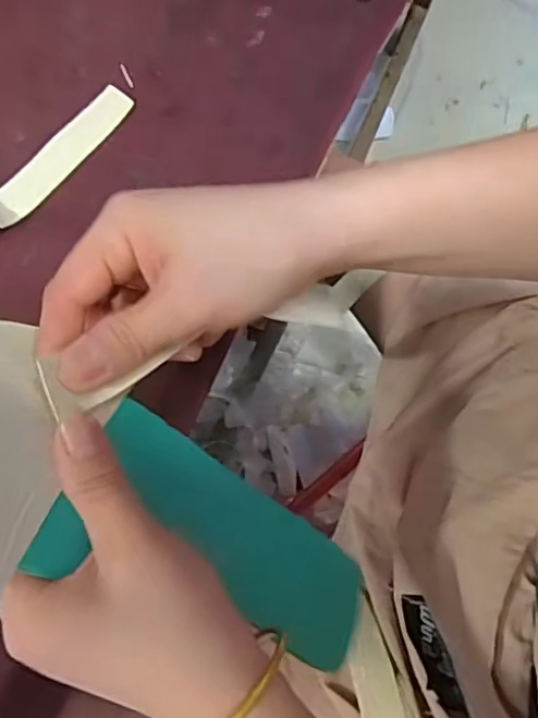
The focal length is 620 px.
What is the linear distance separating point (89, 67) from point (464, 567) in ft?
1.243

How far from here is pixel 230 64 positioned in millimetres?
421

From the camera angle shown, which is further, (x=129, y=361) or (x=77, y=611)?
(x=129, y=361)

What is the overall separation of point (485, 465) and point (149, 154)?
0.277 m

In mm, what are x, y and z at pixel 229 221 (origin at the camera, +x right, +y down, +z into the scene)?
(-15, -51, 230)

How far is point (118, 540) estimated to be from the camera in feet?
0.724

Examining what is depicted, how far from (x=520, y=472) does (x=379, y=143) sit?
97.1 cm

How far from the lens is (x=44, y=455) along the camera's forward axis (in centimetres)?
23.2

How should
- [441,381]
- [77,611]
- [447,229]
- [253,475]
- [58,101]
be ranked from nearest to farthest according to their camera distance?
[77,611], [447,229], [58,101], [441,381], [253,475]

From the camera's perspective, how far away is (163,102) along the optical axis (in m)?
0.408

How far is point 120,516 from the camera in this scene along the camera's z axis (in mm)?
225

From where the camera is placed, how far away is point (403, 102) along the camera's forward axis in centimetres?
117.9

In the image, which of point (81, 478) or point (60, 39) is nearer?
point (81, 478)

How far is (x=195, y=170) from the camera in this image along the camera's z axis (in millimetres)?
401

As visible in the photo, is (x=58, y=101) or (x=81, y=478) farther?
(x=58, y=101)

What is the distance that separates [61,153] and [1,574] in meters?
0.274

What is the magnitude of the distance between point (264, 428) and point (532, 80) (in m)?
0.883

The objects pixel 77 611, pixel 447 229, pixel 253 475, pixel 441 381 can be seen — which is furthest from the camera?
pixel 253 475

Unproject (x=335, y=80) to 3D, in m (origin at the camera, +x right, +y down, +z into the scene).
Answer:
(0.046, -0.193, 0.427)

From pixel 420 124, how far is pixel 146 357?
1.087 metres

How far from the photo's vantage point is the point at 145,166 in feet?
1.297

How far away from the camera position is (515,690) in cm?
30.8

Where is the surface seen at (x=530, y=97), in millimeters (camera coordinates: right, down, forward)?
(512, -514, 1237)
